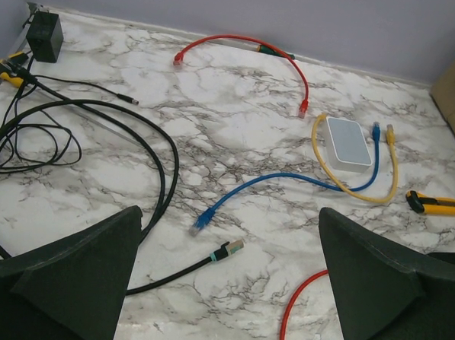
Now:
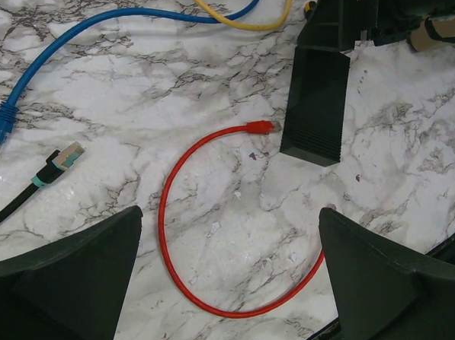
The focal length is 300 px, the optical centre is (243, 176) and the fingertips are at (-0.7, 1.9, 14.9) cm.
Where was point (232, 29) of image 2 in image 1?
[351, 197]
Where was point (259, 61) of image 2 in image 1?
[368, 222]
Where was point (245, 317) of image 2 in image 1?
out of view
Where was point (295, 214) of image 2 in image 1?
out of view
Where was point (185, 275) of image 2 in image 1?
out of view
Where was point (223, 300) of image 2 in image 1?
out of view
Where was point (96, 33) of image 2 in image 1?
[265, 183]
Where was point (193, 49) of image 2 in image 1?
[322, 204]
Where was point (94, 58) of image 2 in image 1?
[261, 197]
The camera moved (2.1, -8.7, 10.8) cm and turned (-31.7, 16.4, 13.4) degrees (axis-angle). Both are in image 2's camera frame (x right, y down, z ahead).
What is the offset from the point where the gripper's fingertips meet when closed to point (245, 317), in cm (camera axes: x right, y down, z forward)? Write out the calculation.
Same point in image 1: out of view, so can't triangulate
Depth ≈ 29.7 cm
Right of the camera = (x - centre x) * depth / focal length = (245 - 243) * 29.7 / 300 = 0.2 cm
Down from the camera = (y - centre y) * depth / focal length = (317 - 176) * 29.7 / 300 = 14.0 cm
Offset = (right, down, depth) - fingertips = (0.2, 14.0, 29.7) - (-0.7, 1.9, 14.9) = (0.9, 12.1, 14.8) cm
Would the fingertips close on that exact spot? no
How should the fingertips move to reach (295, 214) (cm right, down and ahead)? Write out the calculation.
Same point in image 1: out of view, so can't triangulate
Depth ≈ 34.0 cm
Right of the camera = (x - centre x) * depth / focal length = (295 - 243) * 34.0 / 300 = 5.9 cm
Down from the camera = (y - centre y) * depth / focal length = (214 - 176) * 34.0 / 300 = 4.3 cm
Offset = (right, down, depth) - fingertips = (5.9, 4.3, 34.0) - (-0.7, 1.9, 14.9) = (6.6, 2.4, 19.1) cm
Would the fingertips close on that exact spot? no
